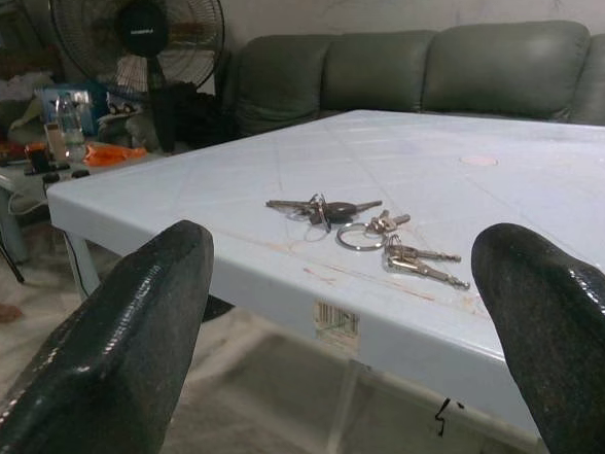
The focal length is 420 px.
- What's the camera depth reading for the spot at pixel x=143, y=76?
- Close to 126.8 centimeters.
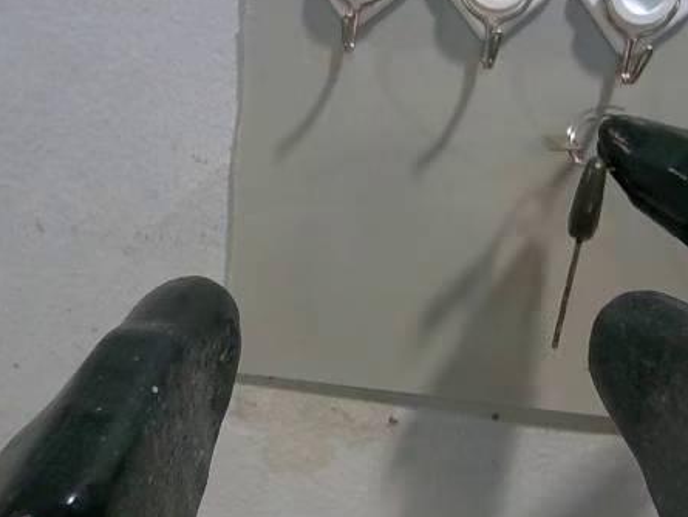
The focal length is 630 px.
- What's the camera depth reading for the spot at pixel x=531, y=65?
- Close to 27.6 centimeters.
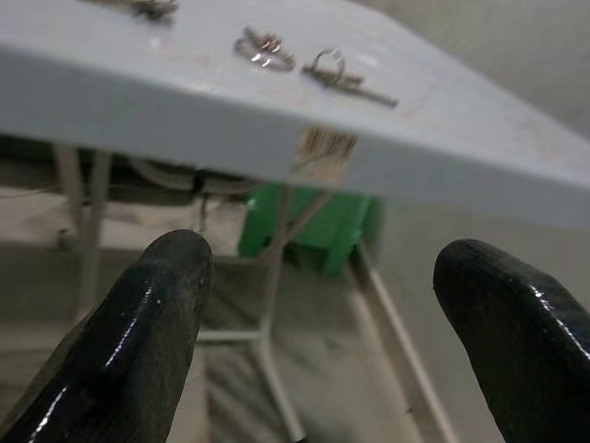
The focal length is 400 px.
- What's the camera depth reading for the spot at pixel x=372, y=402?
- Close to 96.6 centimeters.
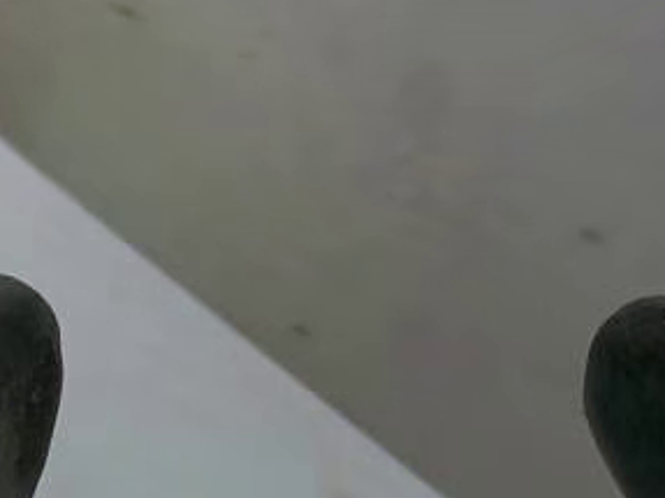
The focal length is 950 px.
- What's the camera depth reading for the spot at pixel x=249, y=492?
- Close to 35.9 centimeters.
